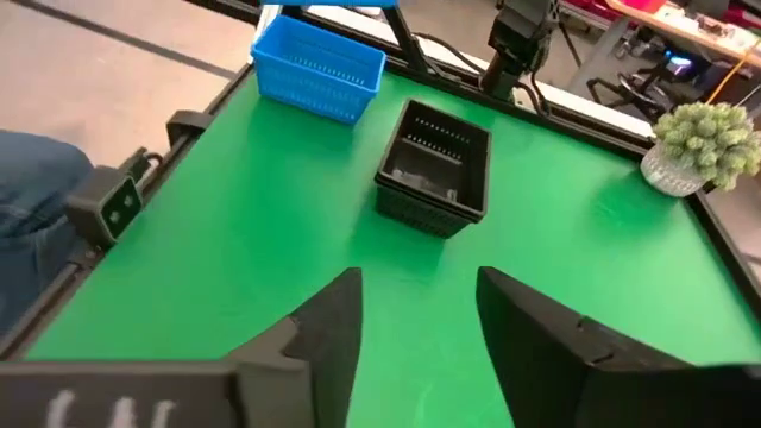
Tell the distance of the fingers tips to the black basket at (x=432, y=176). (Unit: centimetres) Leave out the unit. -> 36.8
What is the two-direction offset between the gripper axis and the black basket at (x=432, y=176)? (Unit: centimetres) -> 4.8 to the right / 6.2 down
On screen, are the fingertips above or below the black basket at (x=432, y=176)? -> below
